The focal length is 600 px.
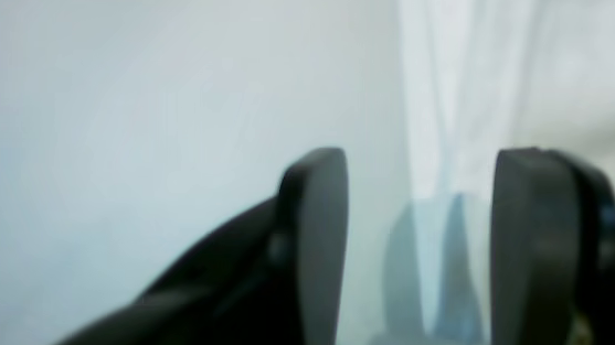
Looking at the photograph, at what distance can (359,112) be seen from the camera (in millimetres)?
193

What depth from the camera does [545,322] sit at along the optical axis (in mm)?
81

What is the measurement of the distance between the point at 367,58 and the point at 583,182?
11.6 centimetres

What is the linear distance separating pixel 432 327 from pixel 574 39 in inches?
4.01

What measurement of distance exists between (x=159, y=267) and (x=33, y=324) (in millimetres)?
53

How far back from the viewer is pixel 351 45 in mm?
192

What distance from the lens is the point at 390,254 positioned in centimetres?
19.4

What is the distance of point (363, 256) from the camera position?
7.74 inches

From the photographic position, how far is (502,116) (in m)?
0.180

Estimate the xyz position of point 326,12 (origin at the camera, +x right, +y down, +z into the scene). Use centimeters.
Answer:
(0.7, -5.0, 19.4)

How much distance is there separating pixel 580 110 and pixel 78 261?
0.574ft

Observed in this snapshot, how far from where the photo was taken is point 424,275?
19.1 centimetres

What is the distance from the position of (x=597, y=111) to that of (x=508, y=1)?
4.3 cm

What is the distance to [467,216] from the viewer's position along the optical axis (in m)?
0.185

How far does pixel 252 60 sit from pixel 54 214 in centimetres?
8.8

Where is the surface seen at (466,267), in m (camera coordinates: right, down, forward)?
(0.051, 0.030, 0.186)

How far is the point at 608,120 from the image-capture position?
6.69 inches

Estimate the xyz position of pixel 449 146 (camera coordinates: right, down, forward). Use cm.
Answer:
(4.5, -0.8, 18.5)
